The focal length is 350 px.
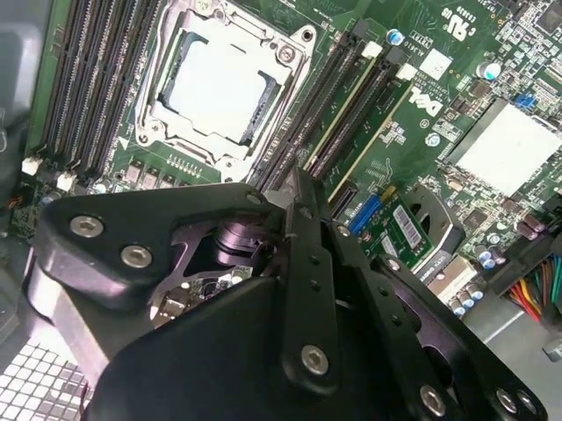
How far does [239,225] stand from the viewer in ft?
0.363

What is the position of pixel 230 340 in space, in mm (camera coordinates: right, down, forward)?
(-10, 26, 67)

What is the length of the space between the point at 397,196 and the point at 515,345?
5.26 inches

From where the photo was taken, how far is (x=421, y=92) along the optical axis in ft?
0.624

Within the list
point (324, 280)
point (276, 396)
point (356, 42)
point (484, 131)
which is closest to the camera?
point (276, 396)

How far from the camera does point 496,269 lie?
0.787ft

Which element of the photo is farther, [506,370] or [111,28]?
[111,28]

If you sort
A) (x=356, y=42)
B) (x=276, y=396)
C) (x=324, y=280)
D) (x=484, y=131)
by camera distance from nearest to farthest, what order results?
(x=276, y=396)
(x=324, y=280)
(x=356, y=42)
(x=484, y=131)

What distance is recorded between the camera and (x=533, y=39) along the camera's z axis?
0.579 ft

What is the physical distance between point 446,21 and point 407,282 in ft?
0.454

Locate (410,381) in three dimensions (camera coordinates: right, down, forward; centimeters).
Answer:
(2.6, 3.4, 6.8)

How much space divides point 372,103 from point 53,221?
163mm

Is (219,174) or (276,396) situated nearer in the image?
(276,396)

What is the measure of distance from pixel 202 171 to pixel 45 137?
0.093 metres

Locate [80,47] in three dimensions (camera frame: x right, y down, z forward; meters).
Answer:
(-0.104, -0.084, 0.180)

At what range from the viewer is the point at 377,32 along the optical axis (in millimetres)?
175

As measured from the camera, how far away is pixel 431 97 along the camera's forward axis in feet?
0.628

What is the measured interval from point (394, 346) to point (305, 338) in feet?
0.074

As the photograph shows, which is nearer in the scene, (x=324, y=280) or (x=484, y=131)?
(x=324, y=280)

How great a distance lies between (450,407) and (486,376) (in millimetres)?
28

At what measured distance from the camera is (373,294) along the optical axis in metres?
0.092

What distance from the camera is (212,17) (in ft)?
0.555

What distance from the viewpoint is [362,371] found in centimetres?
7.4
